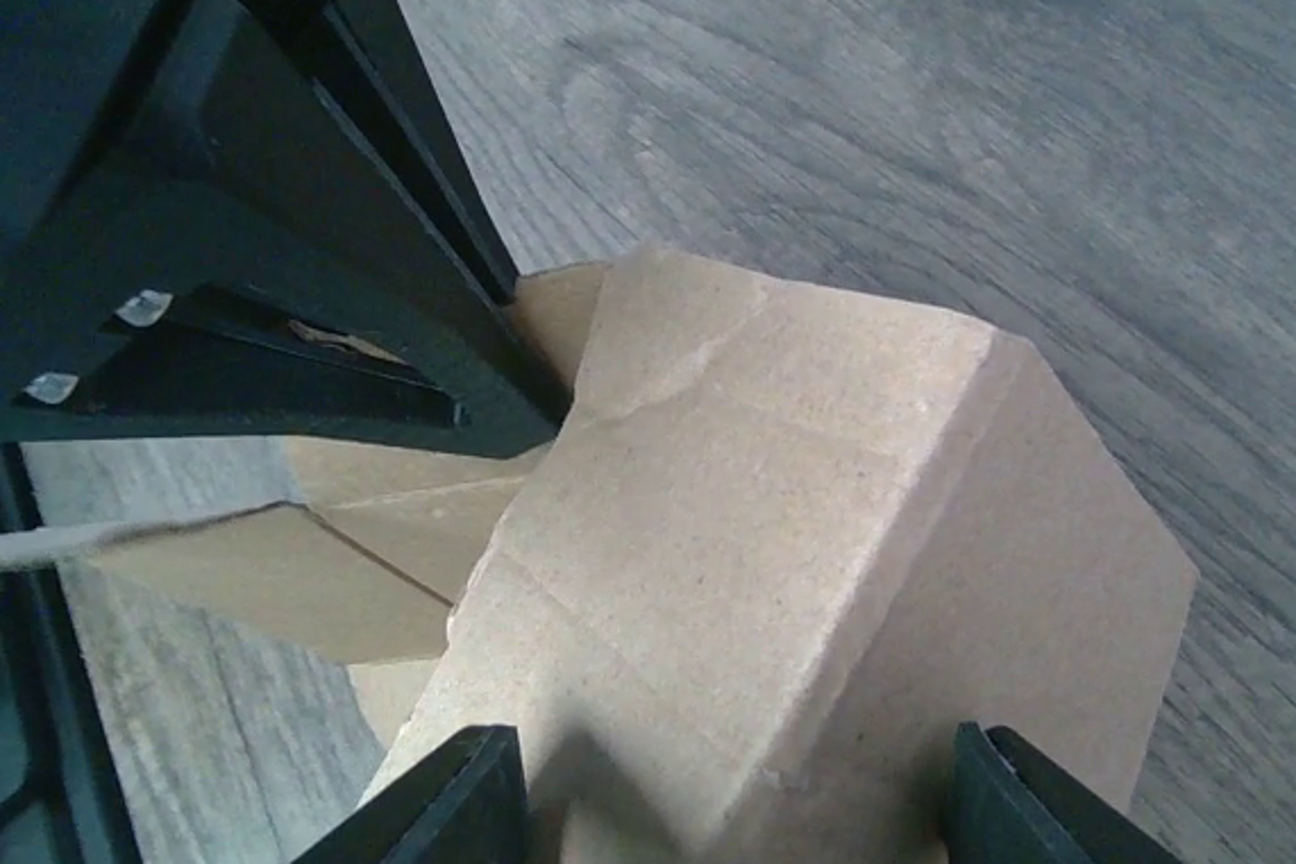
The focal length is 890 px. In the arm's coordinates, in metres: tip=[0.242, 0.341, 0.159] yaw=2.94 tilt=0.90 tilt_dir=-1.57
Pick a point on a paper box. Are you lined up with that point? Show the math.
Paper box: at (825, 527)
Spot straight below the gripper: (736, 779)
Error right in the picture ≈ 0.013 m
Error up in the picture ≈ 0.022 m
Picture right, in the arm's axes = (cos(yaw), sin(yaw)) = (cos(2.94), sin(2.94)) = (-0.980, 0.200)
Picture up, in the arm's axes = (-sin(yaw), cos(yaw)) = (-0.200, -0.980)
Move = error right × picture right + error up × picture up = 0.013 × (-0.980, 0.200) + 0.022 × (-0.200, -0.980) = (-0.017, -0.019) m
Target = tip + move = (0.242, 0.341) + (-0.017, -0.019) = (0.225, 0.322) m
Length of the move = √((-0.017)² + (-0.019)²) = 0.025 m
Lined up (within 0.02 m)? 0.025 ≥ 0.02, so no
